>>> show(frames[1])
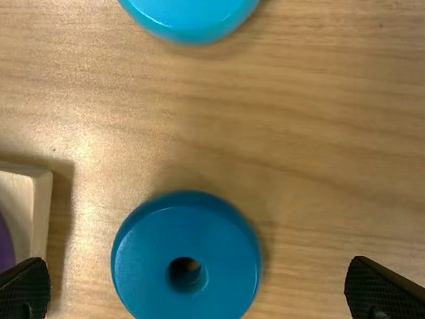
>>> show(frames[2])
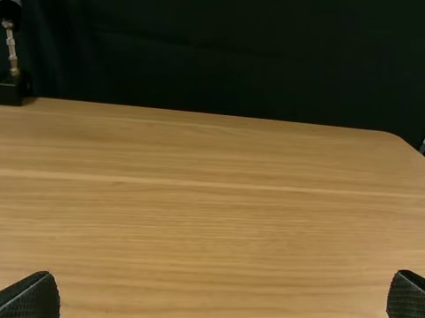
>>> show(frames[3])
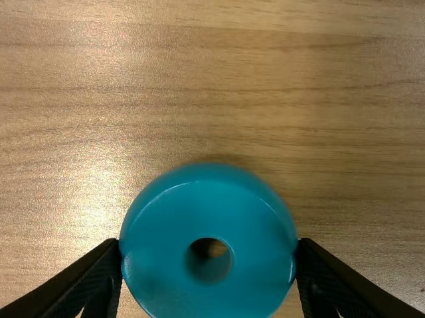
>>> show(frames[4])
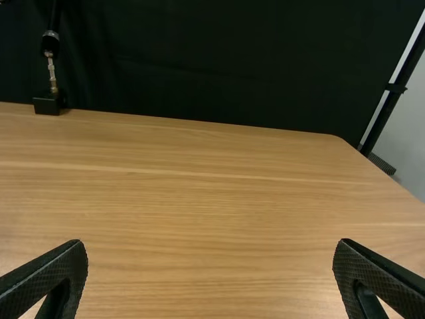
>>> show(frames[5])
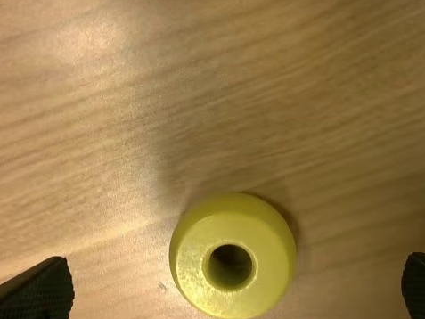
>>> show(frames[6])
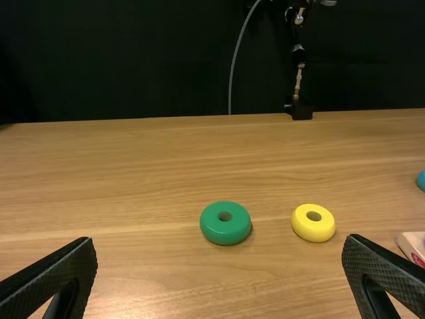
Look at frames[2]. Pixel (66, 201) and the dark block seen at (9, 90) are 27.3 cm apart.
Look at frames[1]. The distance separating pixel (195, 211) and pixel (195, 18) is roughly 7.5 cm.
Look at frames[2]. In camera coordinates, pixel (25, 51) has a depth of 64.1 cm.
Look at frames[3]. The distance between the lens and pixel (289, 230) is 8.4 cm.
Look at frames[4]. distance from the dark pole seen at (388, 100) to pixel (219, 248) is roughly 78.6 cm
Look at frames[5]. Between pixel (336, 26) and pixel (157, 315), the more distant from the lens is pixel (157, 315).
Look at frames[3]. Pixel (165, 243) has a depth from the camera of 8.4 cm.
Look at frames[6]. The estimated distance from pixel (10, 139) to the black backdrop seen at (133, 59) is 30.6 cm.
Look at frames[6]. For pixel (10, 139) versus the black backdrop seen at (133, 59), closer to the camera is pixel (10, 139).
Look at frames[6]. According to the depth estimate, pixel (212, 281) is 24.3 cm from the camera.
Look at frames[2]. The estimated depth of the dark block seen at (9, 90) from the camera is 52.8 cm.
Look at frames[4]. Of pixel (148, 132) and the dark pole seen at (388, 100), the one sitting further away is the dark pole seen at (388, 100).
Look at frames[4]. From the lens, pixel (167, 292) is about 24.2 cm away.
